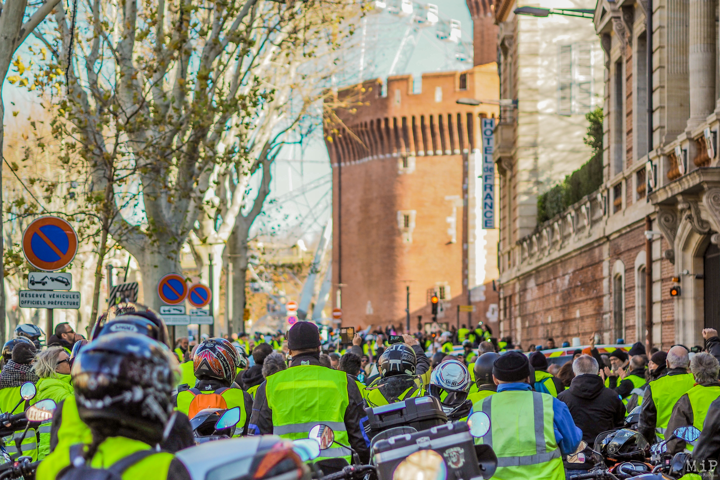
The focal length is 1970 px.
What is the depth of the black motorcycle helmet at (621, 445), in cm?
1402.3
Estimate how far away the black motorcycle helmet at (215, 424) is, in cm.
1043.7
